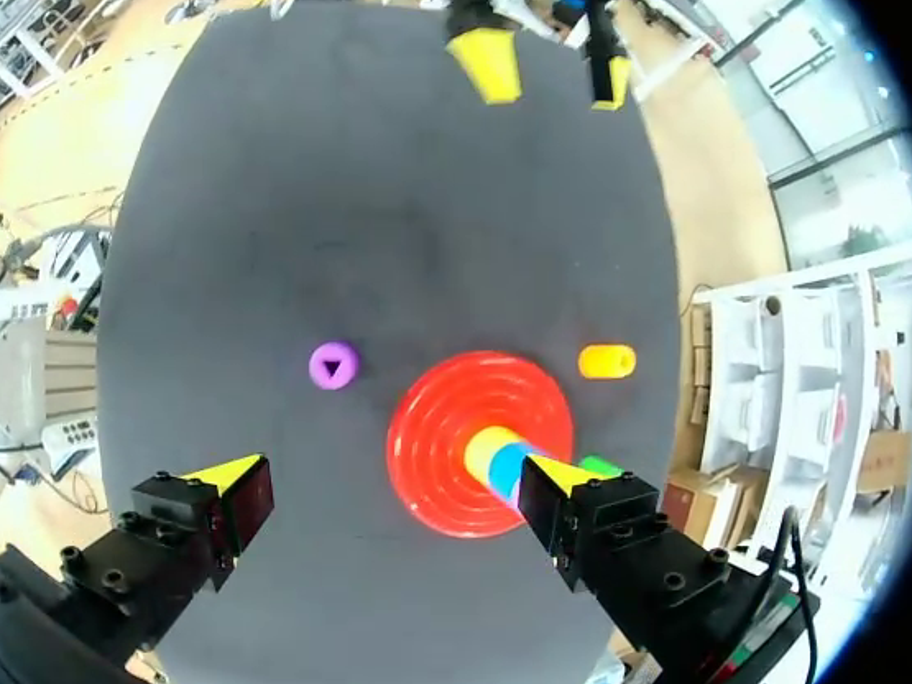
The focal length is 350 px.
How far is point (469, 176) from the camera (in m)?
0.30
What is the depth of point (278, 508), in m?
0.28
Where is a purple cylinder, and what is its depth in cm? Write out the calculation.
Location: (331, 367)
Endpoints: (309, 365), (359, 365)
Size in pixels = 359 − 309 = 50 px
Actual size ≈ 3.4 cm
Distance = focal length × actual size ÷ size in pixels = 350 × 3.4 ÷ 50 = 23.8 cm
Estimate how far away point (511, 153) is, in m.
0.31
